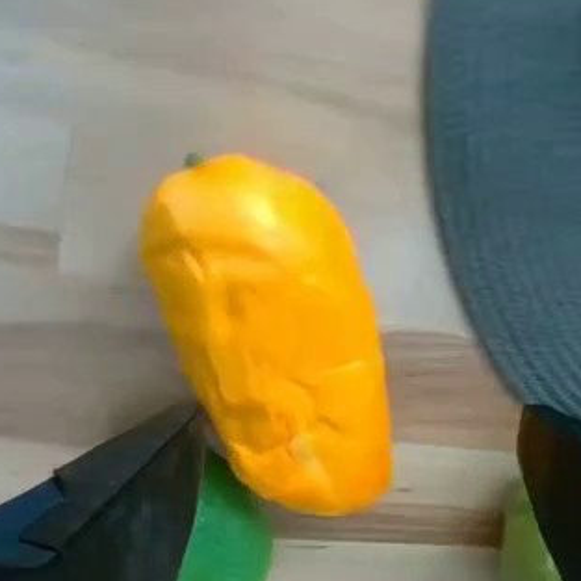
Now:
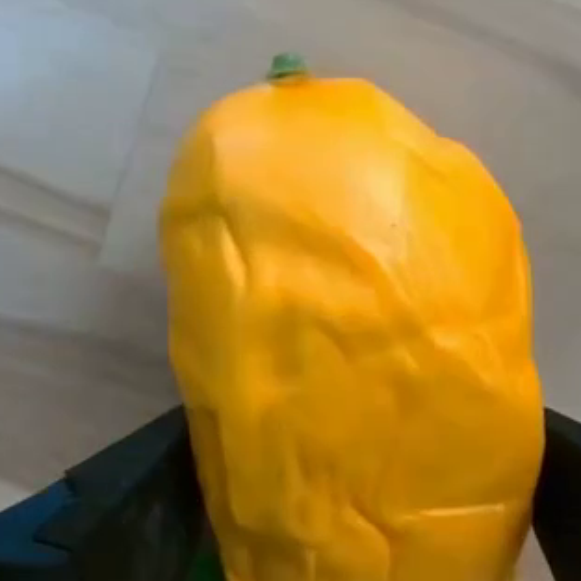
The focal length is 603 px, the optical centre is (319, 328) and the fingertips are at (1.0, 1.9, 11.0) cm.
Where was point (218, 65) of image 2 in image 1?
[112, 132]
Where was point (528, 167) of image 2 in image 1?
[314, 155]
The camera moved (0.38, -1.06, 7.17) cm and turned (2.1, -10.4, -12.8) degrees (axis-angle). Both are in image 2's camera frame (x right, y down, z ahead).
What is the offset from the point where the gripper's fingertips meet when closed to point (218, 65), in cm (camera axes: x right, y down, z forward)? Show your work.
In image 1: (112, 132)
Lens distortion: small
With the camera's turn undone = (112, 132) rotated by (-2.1, 10.4, 12.8) degrees = (272, 136)
Shift in y = 136 - 65 = 71 px
Pixels from centre = 136 - 328 = -192 px
Depth = (focal length * move down - pixels from centre * move ahead) / shift = (603 * (-1.06) - (-192) * 7.17) / 71 = (-639.18 - (-1376.64)) / 71 = 737.46 / 71 = 10.4 cm
Right of the camera = (x - centre x) * depth / focal length = (218 - 319) * 10.4 / 603 = -1.7 cm
Down from the camera = (y - centre y) * depth / focal length = (65 - 328) * 10.4 / 603 = -4.5 cm
Offset = (right, down, depth) - fingertips = (-1.7, -4.5, 10.4) - (1.0, 1.9, 11.0) = (-2.7, -6.4, -0.6) cm
Between the fingers? no
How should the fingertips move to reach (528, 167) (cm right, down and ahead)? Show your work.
In image 1: (314, 155)
Lens distortion: small
With the camera's turn undone = (314, 155) rotated by (-2.1, 10.4, 12.8) degrees = (460, 191)
Shift in x = 460 - 528 = -68 px
Pixels from centre = 460 - 319 = 141 px
Depth = (focal length * move right - pixels from centre * move ahead) / shift = (603 * 0.38 - 141 * 7.17) / (-68) = (229.14 - 1010.97) / (-68) = -781.83 / (-68) = 11.5 cm
Right of the camera = (x - centre x) * depth / focal length = (528 - 319) * 11.5 / 603 = 4.0 cm
Down from the camera = (y - centre y) * depth / focal length = (167 - 328) * 11.5 / 603 = -3.1 cm
Offset = (right, down, depth) - fingertips = (4.0, -3.1, 11.5) - (1.0, 1.9, 11.0) = (3.0, -5.0, 0.5) cm
Between the fingers? no
